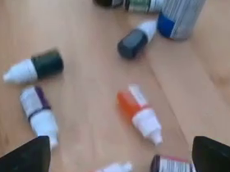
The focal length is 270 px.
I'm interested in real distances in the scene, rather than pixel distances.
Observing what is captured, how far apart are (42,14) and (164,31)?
12.2 cm

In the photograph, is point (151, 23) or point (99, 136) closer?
point (99, 136)

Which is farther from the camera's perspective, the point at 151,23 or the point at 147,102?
the point at 151,23

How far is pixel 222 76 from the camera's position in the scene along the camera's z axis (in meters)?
0.243

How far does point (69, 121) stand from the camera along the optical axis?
0.659 ft

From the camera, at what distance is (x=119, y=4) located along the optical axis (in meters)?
0.284

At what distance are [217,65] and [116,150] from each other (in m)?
0.129

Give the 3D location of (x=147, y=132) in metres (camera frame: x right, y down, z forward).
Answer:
(0.023, 0.033, 0.189)

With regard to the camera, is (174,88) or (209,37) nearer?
(174,88)

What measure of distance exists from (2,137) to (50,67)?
0.216ft

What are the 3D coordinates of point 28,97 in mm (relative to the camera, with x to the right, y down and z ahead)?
(-63, 8, 190)

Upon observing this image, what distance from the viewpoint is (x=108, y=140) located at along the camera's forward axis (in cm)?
19.5

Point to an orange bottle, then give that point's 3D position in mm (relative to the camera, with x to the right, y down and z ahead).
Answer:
(138,114), at (17, 21, 193)

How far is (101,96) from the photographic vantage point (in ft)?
0.714

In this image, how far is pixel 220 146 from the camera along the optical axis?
0.304 feet

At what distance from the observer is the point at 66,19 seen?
0.877 ft

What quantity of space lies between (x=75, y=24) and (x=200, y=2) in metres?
0.116

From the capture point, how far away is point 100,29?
264mm
